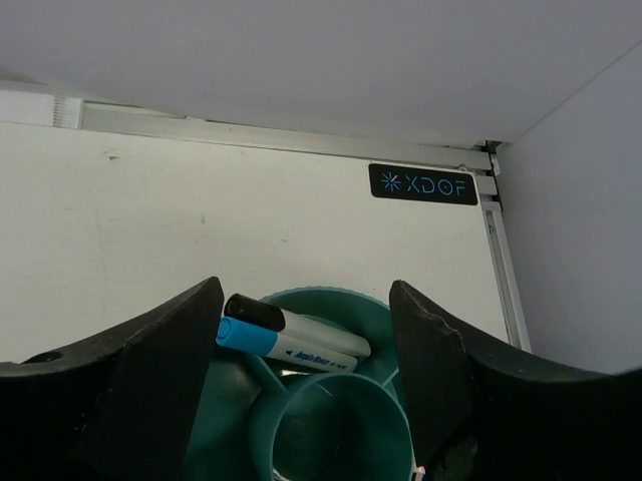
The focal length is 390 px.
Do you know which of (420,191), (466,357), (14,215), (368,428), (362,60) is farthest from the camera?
(420,191)

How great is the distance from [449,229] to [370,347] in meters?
0.172

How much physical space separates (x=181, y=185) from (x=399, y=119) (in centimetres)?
20.9

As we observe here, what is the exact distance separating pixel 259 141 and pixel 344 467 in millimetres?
263

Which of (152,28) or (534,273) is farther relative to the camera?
(534,273)

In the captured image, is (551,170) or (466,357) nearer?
(466,357)

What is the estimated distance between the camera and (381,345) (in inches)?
9.03

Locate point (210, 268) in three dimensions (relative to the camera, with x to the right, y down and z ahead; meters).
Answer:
(-0.081, 0.016, 0.287)

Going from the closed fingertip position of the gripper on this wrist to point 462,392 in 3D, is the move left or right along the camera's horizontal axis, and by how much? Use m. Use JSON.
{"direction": "right", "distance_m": 0.034}

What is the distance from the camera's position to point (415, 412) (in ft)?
0.375

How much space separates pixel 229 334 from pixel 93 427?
94mm

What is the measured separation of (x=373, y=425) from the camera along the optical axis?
19.4cm

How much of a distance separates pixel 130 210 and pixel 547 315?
37.3cm

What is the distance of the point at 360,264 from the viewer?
322 millimetres

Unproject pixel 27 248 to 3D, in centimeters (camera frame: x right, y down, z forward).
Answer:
(-19.4, 0.1, 25.7)

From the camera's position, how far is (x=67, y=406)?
0.198 feet

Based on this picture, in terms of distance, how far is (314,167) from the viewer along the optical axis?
34.1cm

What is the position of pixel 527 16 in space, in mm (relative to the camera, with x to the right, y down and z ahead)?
(144, -162, 273)

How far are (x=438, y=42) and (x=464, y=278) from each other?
19.3 cm

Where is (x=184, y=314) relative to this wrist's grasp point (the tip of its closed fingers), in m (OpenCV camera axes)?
(-0.033, 0.003, -0.038)

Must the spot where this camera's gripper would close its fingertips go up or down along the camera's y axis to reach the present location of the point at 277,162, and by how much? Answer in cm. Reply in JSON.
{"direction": "up", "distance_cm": 8.7}

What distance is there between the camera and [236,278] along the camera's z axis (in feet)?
0.949

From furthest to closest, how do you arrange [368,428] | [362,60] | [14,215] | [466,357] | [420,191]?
[420,191] > [362,60] > [14,215] > [368,428] > [466,357]

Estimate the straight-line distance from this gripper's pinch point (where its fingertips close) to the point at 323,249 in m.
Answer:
0.169

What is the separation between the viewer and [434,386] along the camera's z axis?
0.095m

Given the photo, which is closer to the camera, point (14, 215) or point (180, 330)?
point (180, 330)

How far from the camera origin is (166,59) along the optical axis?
29.1cm
